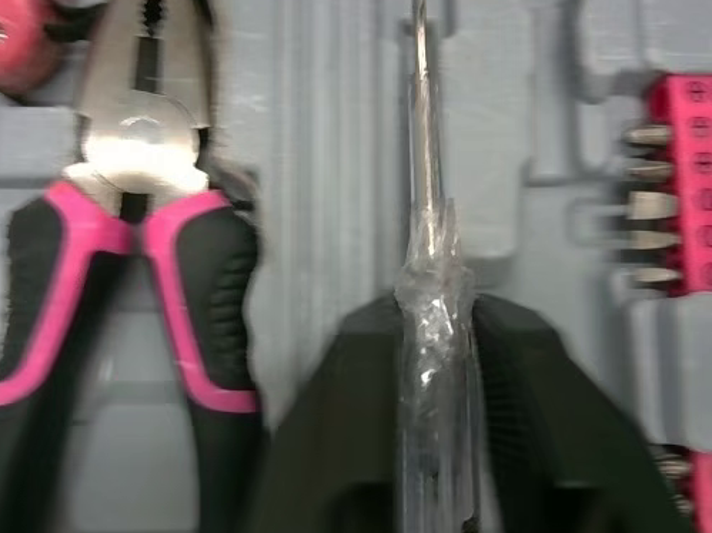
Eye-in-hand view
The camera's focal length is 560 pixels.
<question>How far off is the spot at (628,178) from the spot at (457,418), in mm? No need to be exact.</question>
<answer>65</answer>
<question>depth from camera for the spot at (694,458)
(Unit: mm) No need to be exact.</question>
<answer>103</answer>
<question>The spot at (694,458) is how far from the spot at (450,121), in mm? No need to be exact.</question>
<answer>82</answer>
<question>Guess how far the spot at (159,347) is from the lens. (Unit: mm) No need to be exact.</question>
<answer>116</answer>
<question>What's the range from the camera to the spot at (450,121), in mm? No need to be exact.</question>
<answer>114</answer>
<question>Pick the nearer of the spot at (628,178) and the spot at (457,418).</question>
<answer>spot at (457,418)</answer>
